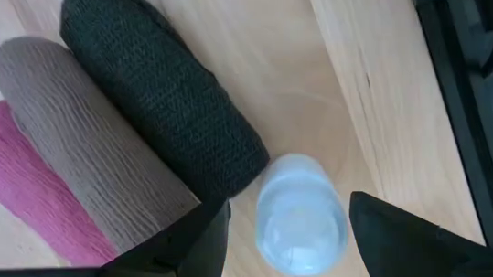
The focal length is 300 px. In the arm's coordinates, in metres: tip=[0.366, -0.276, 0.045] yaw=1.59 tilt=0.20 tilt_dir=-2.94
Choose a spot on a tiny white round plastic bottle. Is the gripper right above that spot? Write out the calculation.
Tiny white round plastic bottle: pixel (300, 216)
Going straight down, the gripper lands at: (290, 201)
Gap right in the picture: about 0.004 m
Gap up in the picture: about -0.004 m
Picture right, in the arm's axes = (cos(yaw), sin(yaw)) = (cos(1.59), sin(1.59)) = (-0.019, 1.000)
Picture up, in the arm's axes = (-sin(yaw), cos(yaw)) = (-1.000, -0.019)
Move = gap right * picture right + gap up * picture up = 0.004 * (-0.019, 1.000) + (-0.004) * (-1.000, -0.019) = (0.004, 0.004) m
New position = tip + move = (0.366, -0.276) + (0.004, 0.004) = (0.370, -0.272) m
Distance to move = sqrt(0.004^2 + 0.004^2) = 0.006 m
Lined up (within 0.02 m)? 0.006 < 0.02, so yes
